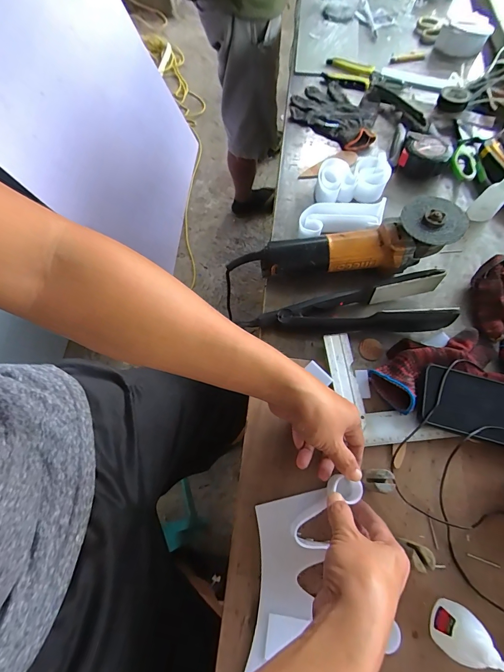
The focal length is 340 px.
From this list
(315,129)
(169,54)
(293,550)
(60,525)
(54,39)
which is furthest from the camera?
(169,54)

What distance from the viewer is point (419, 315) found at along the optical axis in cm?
45.8

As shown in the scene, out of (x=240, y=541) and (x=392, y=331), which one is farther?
(x=392, y=331)

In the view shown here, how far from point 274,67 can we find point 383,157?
496mm

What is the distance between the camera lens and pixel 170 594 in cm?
42.8

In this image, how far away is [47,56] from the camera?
897 mm

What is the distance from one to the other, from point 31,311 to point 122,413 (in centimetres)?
20.5

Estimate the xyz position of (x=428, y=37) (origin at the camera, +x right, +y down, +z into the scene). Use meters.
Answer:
(0.420, -0.708, 0.805)

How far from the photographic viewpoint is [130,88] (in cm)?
118.8

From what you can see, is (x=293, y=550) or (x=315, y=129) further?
(x=315, y=129)

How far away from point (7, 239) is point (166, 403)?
31.5 cm

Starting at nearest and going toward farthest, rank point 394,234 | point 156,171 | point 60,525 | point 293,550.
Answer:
point 60,525, point 293,550, point 394,234, point 156,171

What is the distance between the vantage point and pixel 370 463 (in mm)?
424

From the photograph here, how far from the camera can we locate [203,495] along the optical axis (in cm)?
109.5

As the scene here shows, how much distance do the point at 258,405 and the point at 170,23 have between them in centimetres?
237.6

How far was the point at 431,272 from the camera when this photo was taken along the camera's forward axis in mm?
480

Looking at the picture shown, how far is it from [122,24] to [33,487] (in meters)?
1.429

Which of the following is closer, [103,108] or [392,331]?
[392,331]

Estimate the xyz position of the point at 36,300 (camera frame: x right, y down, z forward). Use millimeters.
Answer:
(-160, -27, 252)

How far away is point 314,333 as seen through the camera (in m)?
0.499

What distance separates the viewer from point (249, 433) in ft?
1.422

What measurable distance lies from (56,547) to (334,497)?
0.284 m

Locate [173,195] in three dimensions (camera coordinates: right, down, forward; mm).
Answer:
(-323, -582, 1398)
